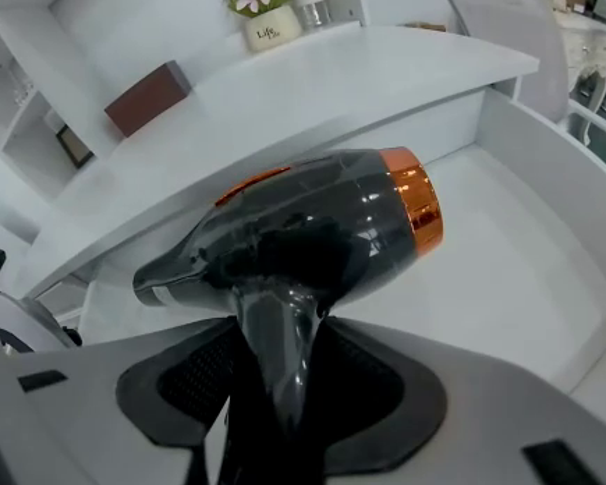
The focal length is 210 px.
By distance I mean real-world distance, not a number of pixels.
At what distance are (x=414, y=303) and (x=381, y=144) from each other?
0.157m

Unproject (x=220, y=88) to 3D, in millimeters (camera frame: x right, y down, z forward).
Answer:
(-144, -275, 299)

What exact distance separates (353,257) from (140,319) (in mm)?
300

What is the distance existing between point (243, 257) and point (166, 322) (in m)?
0.209

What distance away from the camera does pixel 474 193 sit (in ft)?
0.667

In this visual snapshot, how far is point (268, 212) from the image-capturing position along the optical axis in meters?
0.095

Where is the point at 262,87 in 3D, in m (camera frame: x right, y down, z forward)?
(-0.048, -0.195, 0.219)

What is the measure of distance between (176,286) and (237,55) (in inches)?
26.26

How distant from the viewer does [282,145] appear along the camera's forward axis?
0.129m

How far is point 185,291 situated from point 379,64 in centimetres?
26.7

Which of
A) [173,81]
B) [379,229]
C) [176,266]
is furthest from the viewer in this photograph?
[173,81]

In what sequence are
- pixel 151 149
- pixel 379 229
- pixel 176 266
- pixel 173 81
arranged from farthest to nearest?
1. pixel 173 81
2. pixel 151 149
3. pixel 176 266
4. pixel 379 229

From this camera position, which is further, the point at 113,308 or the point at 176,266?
the point at 113,308

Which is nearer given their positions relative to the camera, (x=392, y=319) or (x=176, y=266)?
(x=176, y=266)

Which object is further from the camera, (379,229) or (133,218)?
(133,218)

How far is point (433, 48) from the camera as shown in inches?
6.62

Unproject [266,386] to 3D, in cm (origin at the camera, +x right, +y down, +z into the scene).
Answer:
(-1.5, 6.5, 8.6)

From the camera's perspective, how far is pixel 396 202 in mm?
91

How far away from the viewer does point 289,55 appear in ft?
0.963

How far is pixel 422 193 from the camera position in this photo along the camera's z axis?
94 millimetres

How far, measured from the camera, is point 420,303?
17.5 cm

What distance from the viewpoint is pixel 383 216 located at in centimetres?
9.1

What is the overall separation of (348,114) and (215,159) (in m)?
0.104
